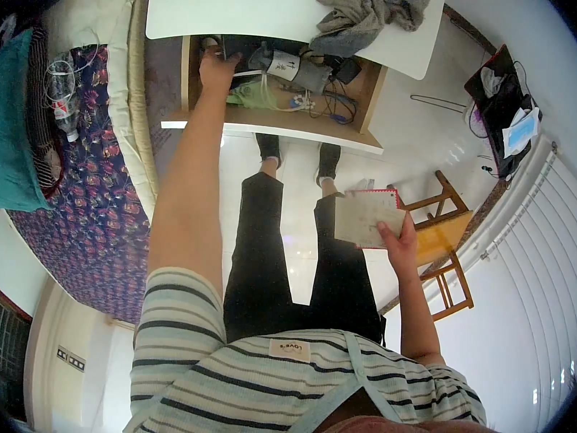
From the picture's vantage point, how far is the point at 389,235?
1.154 ft

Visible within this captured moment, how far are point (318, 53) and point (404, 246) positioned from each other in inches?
16.40

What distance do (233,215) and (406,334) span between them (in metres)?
0.702

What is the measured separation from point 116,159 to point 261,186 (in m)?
0.432

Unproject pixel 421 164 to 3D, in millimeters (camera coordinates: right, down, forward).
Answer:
(922, -352, 1299)

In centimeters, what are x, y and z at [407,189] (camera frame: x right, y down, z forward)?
(64.1, -14.0, 106.4)

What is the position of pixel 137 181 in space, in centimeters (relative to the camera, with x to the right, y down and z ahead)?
(-37.5, -8.6, 44.9)

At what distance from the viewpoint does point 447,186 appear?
0.903m

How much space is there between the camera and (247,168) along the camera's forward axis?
824 millimetres

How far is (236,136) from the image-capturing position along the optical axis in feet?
2.729

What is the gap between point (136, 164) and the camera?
0.418 meters

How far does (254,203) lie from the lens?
2.091ft

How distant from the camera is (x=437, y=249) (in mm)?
1044

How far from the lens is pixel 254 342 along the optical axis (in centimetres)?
19.4

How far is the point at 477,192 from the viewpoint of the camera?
3.497ft

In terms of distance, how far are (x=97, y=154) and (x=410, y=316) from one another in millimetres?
771
